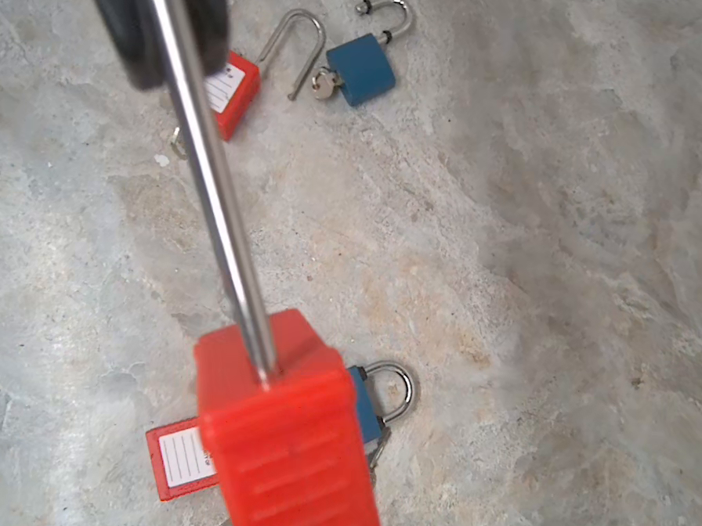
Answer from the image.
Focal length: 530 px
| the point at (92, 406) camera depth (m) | 0.316 |
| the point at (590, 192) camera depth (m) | 0.385 |
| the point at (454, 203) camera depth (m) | 0.371 |
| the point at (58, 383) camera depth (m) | 0.317 |
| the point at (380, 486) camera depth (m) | 0.322 |
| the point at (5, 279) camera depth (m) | 0.327 |
